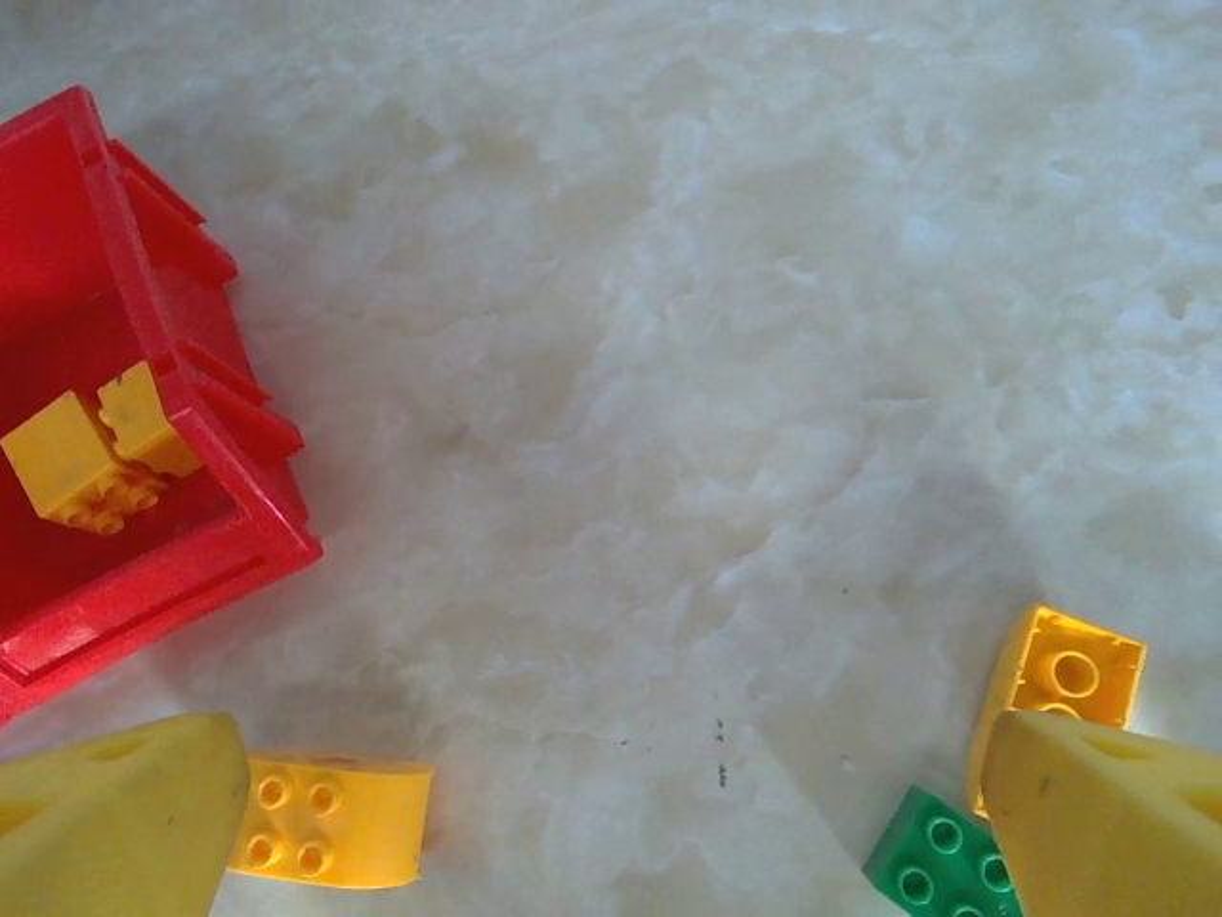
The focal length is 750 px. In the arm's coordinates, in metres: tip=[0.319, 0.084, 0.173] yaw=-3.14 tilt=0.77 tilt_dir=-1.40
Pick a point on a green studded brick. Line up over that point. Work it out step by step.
Green studded brick: pixel (936, 851)
Spot straight below the gripper: (690, 722)
Gap right in the image ~ 0.069 m
Gap up in the image ~ -0.035 m
Image right, in the arm's axes = (cos(yaw), sin(yaw)) = (cos(-3.14), sin(-3.14)) = (-1.000, -0.002)
Image up, in the arm's axes = (-sin(yaw), cos(yaw)) = (0.002, -1.000)
Move = gap right * image right + gap up * image up = 0.069 * (-1.000, -0.002) + (-0.035) * (0.002, -1.000) = (-0.069, 0.035) m
Target = tip + move = (0.319, 0.084) + (-0.069, 0.035) = (0.250, 0.119) m
Distance to move = sqrt((-0.069)**2 + 0.035**2) = 0.077 m
Lined up before the move (within 0.02 m)? 0.077 >= 0.02, so no
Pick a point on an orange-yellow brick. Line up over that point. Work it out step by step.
Orange-yellow brick: pixel (1060, 679)
Spot straight below the gripper: (690, 722)
Gap right in the image ~ 0.112 m
Gap up in the image ~ 0.012 m
Image right, in the arm's axes = (cos(yaw), sin(yaw)) = (cos(-3.14), sin(-3.14)) = (-1.000, -0.002)
Image up, in the arm's axes = (-sin(yaw), cos(yaw)) = (0.002, -1.000)
Move = gap right * image right + gap up * image up = 0.112 * (-1.000, -0.002) + 0.012 * (0.002, -1.000) = (-0.112, -0.012) m
Target = tip + move = (0.319, 0.084) + (-0.112, -0.012) = (0.207, 0.072) m
Distance to move = sqrt((-0.112)**2 + (-0.012)**2) = 0.113 m
Lined up before the move (within 0.02 m)? 0.113 >= 0.02, so no
